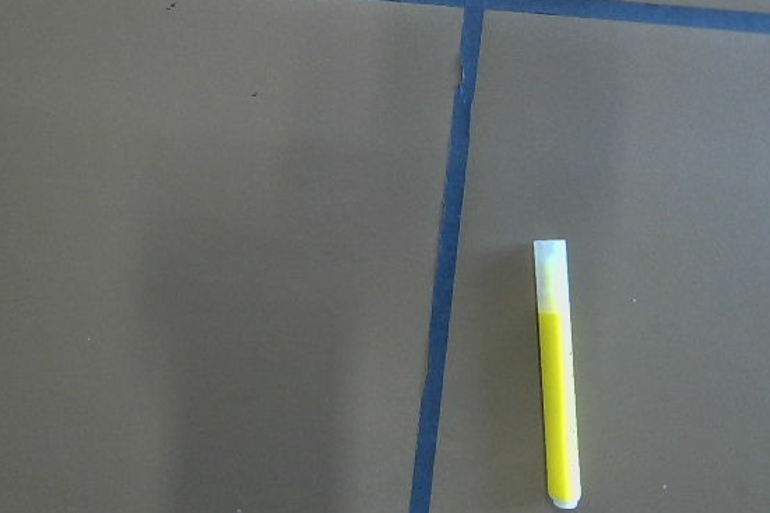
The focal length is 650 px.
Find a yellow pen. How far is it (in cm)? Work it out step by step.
Location: (552, 278)
Edge pixels: (549, 241), (565, 508)
Apparent size = sqrt((565 - 549)^2 + (508 - 241)^2) = 267 px
Physical size ≈ 13.4 cm
Distance = focal length * physical size / apparent size = 650 * 13.4 / 267 = 32.6 cm
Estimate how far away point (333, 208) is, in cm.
33.8
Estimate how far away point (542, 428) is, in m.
0.330
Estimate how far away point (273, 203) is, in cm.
34.0
